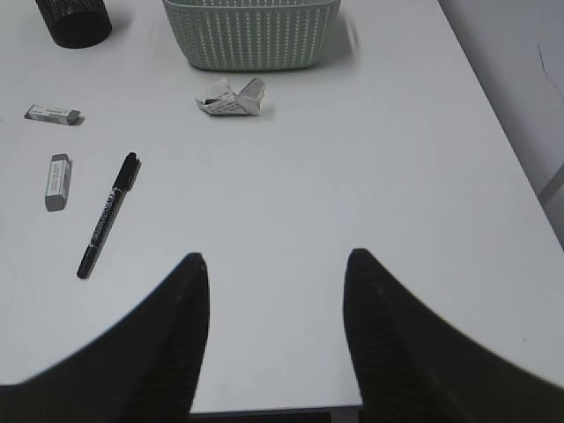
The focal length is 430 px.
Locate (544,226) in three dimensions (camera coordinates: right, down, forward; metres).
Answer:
(0.233, 0.028, 0.390)

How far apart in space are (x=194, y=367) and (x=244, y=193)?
1.027 feet

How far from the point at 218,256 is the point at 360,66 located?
306 millimetres

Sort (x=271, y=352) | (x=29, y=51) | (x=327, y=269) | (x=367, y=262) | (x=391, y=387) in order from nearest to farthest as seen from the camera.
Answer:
(x=391, y=387), (x=367, y=262), (x=271, y=352), (x=327, y=269), (x=29, y=51)

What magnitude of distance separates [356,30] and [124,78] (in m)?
0.304

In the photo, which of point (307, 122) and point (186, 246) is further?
point (307, 122)

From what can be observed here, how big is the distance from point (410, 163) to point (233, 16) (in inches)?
9.53

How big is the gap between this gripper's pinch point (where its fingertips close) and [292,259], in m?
0.250

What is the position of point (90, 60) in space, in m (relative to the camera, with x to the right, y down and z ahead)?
(-0.239, -0.166, 0.537)

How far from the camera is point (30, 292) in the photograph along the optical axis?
35.2 centimetres

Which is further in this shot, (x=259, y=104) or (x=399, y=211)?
(x=259, y=104)

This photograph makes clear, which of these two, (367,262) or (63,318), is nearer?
(367,262)

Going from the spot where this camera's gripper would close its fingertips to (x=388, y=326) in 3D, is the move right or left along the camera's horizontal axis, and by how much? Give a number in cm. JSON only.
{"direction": "right", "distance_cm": 2.1}

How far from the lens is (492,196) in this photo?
411 millimetres

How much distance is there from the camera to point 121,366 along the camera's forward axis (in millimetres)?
69

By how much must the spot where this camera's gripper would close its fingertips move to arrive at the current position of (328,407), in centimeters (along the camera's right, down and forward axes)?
(3.2, 12.2, 18.1)

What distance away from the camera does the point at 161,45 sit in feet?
1.829

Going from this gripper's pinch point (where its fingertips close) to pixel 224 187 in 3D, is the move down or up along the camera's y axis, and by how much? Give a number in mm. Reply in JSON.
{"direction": "up", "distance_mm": 33}

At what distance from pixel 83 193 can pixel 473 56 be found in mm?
498

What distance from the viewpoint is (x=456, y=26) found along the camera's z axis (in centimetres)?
61.3

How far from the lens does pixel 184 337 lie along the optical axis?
0.092m

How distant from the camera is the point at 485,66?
54.7 centimetres

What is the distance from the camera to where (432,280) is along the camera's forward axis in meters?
0.358

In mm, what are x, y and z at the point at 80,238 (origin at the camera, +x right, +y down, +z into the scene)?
(-178, 38, 382)

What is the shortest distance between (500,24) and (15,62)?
596mm

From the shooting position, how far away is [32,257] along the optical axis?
14.60 inches

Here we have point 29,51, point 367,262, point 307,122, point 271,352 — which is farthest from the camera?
point 29,51
